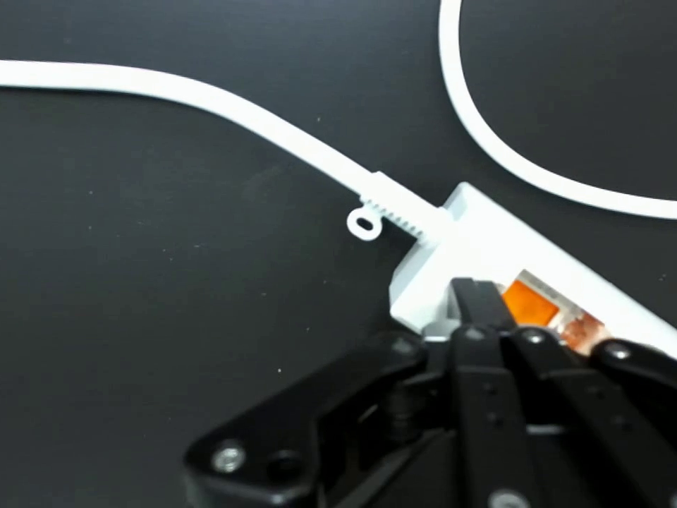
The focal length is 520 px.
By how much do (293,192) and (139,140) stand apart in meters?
0.062

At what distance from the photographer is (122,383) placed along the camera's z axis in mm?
248

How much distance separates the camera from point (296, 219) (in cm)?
21.0

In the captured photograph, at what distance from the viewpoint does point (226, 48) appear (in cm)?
19.2

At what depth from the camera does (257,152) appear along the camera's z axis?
7.98 inches

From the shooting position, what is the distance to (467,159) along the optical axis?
0.193 m

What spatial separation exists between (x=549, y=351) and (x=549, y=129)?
100mm

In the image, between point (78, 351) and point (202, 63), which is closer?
point (202, 63)

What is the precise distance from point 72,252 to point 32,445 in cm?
10.9

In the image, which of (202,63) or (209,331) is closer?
(202,63)

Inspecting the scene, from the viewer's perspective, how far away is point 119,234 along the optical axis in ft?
0.730

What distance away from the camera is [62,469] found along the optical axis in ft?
0.885

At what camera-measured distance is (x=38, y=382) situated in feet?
0.831

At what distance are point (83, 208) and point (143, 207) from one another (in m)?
0.025

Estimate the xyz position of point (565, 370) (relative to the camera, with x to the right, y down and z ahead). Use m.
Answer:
(0.047, 0.024, 0.104)

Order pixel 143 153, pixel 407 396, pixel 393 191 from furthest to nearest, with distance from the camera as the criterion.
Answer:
pixel 143 153 → pixel 393 191 → pixel 407 396

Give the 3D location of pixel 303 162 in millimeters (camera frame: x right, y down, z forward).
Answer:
(-13, -35, 202)

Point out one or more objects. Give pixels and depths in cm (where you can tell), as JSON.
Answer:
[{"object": "thick white cord", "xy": [245, 116]}, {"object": "thinner white cord", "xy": [541, 173]}, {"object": "orange switch", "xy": [527, 303], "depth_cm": 17.4}]
